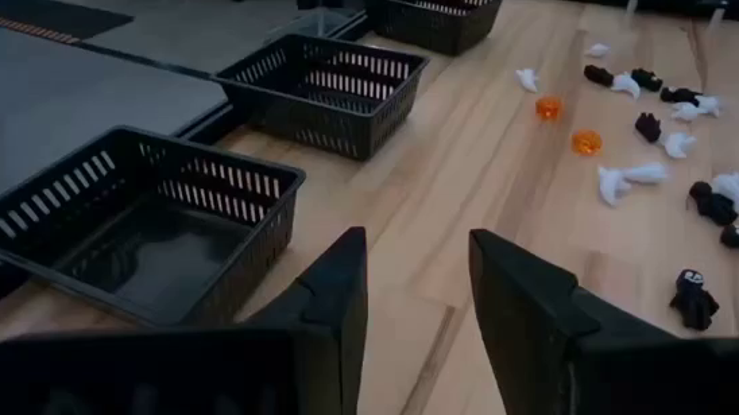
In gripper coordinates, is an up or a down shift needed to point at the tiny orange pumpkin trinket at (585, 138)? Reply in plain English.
For pointing at the tiny orange pumpkin trinket at (585, 138), the required vertical shift in the tool frame is down.

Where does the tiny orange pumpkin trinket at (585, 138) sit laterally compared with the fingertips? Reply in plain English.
I need to move sideways to line up with the tiny orange pumpkin trinket at (585, 138), and the move is 145 mm right.

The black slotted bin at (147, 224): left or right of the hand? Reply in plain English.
Aligning the TCP with the black slotted bin at (147, 224) requires a shift to the left.

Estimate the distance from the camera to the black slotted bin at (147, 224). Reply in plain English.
In camera coordinates, the black slotted bin at (147, 224) has a depth of 300 mm.

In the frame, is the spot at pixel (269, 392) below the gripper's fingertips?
Yes.

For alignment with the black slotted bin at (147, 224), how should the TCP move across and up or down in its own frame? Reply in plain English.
Aligning the claw with the black slotted bin at (147, 224) in the gripper frame takes 184 mm left and 78 mm down.

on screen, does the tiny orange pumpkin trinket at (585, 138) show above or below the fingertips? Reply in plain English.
The tiny orange pumpkin trinket at (585, 138) appears above the fingertips in the photo.

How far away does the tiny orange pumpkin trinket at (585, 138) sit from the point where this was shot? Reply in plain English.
The distance from the camera to the tiny orange pumpkin trinket at (585, 138) is 363 mm.

